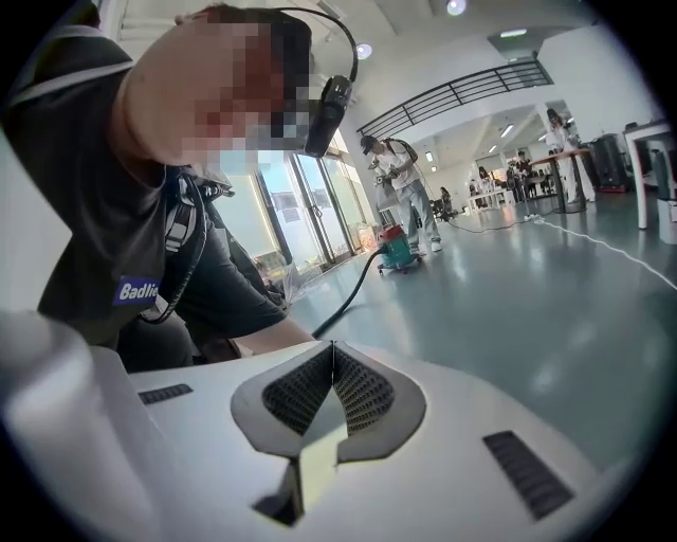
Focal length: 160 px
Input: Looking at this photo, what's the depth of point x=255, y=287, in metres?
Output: 1.350
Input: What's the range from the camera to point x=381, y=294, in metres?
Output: 1.198
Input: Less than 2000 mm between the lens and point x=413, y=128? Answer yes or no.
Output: no
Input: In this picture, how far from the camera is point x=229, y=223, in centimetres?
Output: 178.5
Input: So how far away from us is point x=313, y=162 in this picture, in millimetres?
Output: 3044
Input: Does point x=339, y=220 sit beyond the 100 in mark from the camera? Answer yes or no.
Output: yes
